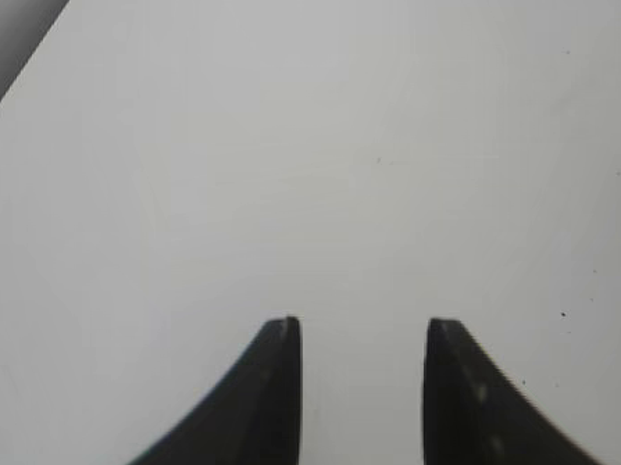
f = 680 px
- What depth would a depth sensor at the camera report for the worktop located at 323,128? [cm]
- approximately 47.3 centimetres
